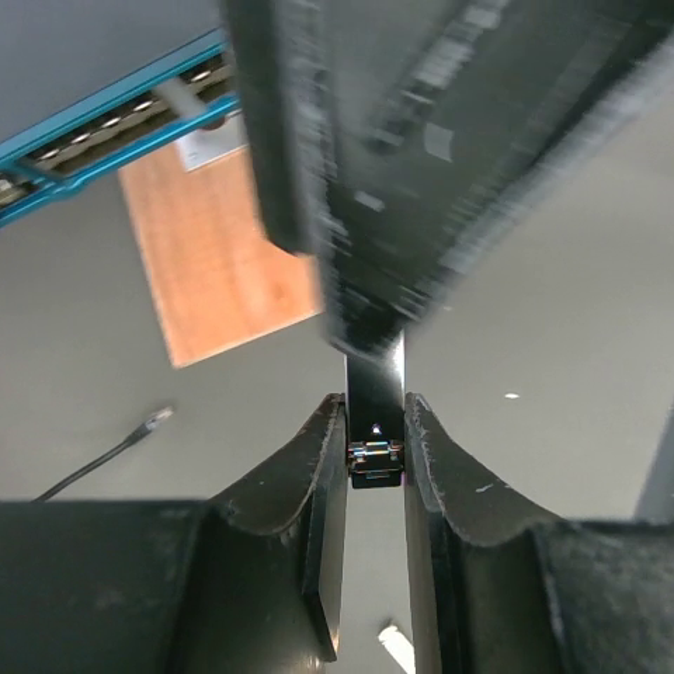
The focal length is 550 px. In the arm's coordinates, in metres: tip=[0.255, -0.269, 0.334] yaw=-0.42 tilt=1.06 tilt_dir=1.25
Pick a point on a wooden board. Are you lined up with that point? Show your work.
Wooden board: at (226, 288)
Spot straight below the gripper: (375, 408)
Offset right in the picture: about -0.193 m
Offset up in the picture: about 0.124 m
Picture right, in the arm's axes = (cos(yaw), sin(yaw)) = (cos(-0.42), sin(-0.42)) = (0.913, -0.408)
Picture up, in the arm's axes = (-sin(yaw), cos(yaw)) = (0.408, 0.913)
Move = offset right * picture right + offset up * picture up = -0.193 * (0.913, -0.408) + 0.124 * (0.408, 0.913) = (-0.126, 0.192) m
New position = tip + move = (0.255, -0.269) + (-0.126, 0.192) = (0.129, -0.077) m
Distance to move = sqrt((-0.126)^2 + 0.192^2) = 0.230 m
Lined up (within 0.02 m)? 0.230 >= 0.02, so no
